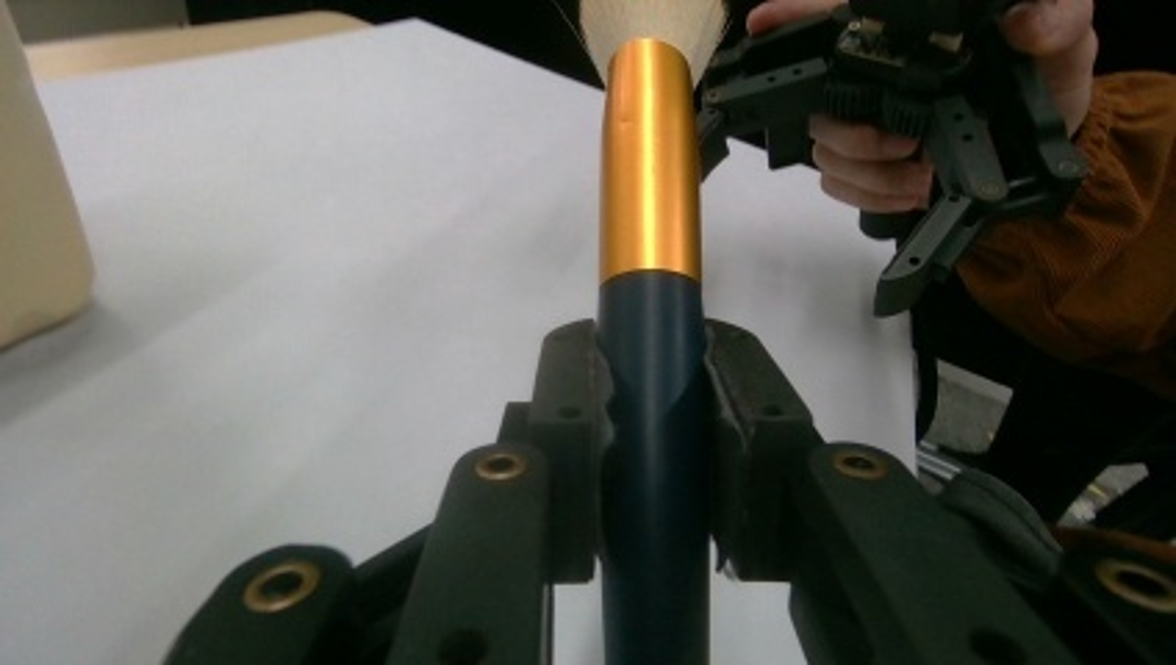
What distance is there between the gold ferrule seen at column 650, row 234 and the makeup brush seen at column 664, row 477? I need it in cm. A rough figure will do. 3 centimeters
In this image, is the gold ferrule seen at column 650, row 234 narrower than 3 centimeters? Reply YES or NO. YES
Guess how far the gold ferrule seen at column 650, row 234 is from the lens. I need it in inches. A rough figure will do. 3 inches
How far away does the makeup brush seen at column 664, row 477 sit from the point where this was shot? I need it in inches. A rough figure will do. 3 inches
